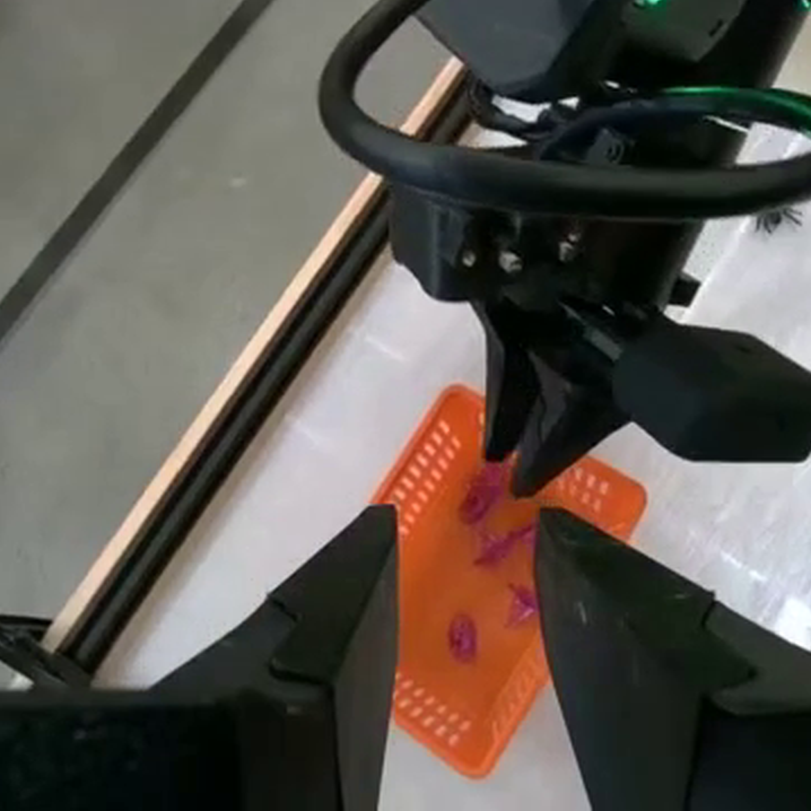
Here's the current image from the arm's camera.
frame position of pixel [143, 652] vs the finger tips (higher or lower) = lower
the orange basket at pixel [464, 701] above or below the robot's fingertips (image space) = below
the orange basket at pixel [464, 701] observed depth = 377mm
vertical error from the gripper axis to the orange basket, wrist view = 214mm down
